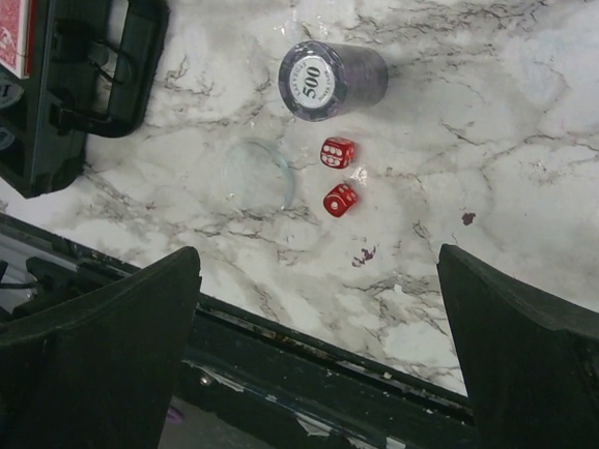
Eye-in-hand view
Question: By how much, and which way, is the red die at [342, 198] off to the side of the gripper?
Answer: 1.2 cm right.

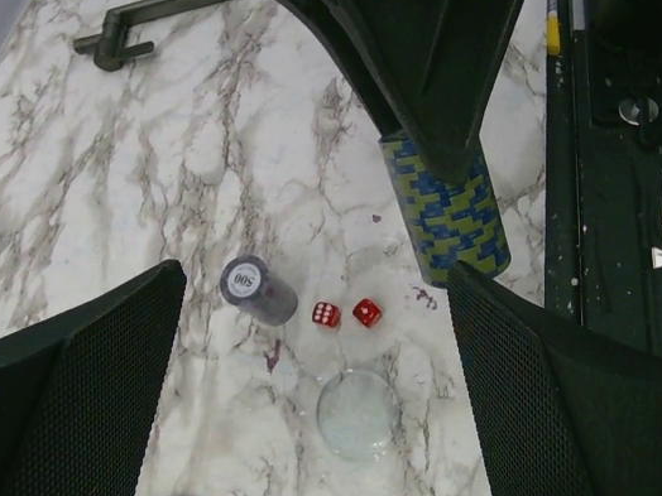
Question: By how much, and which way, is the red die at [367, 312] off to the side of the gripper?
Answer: 3.1 cm right.

